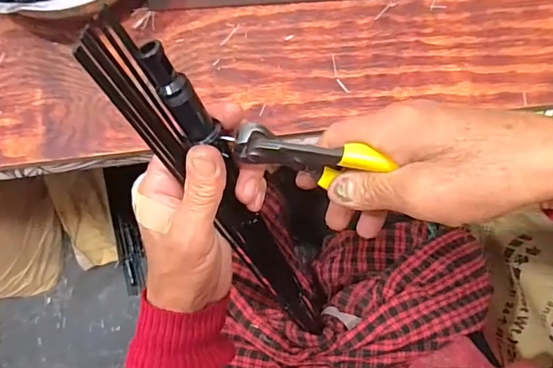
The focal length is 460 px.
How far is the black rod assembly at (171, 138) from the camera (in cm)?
34.4
